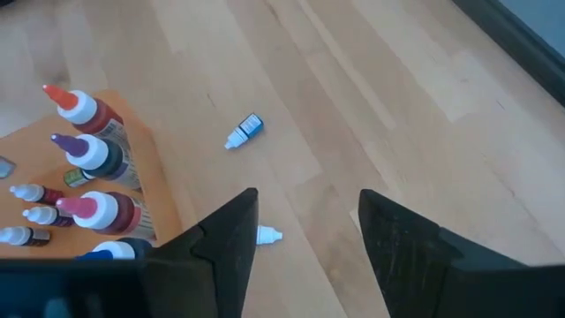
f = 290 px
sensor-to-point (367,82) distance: 324 mm
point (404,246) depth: 75 mm
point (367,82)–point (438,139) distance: 97 mm
